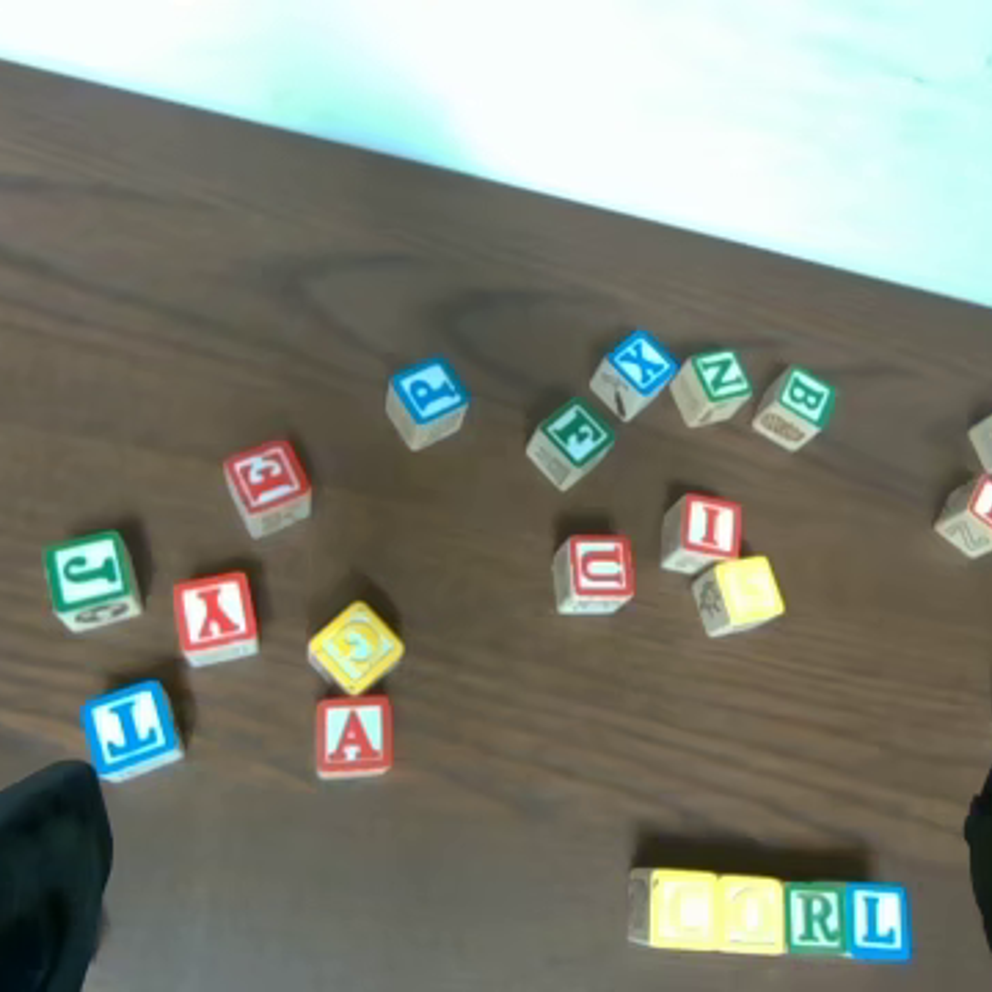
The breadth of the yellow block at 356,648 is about 3 cm.
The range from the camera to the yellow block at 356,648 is 38 cm.
